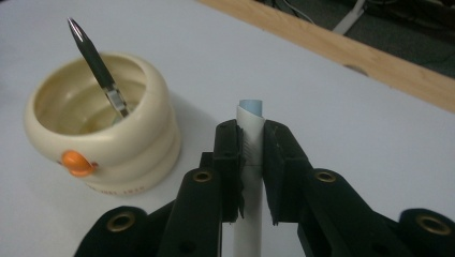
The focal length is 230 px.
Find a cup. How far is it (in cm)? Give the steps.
Pixel: (117, 152)
Opposite edges: (72, 174), (148, 63)
Span in pixels = √((148 − 72)² + (174 − 63)²) = 135 px
Real span ≈ 9.8 cm
Distance from the camera = focal length × real span / span in pixels = 230 × 9.8 / 135 = 16.7 cm
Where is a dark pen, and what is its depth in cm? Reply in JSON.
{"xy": [86, 46], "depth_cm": 17.6}
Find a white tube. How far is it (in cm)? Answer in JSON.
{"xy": [250, 120], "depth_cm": 8.6}
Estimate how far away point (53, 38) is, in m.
0.35
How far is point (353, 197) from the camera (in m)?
0.06
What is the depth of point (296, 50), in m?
0.35
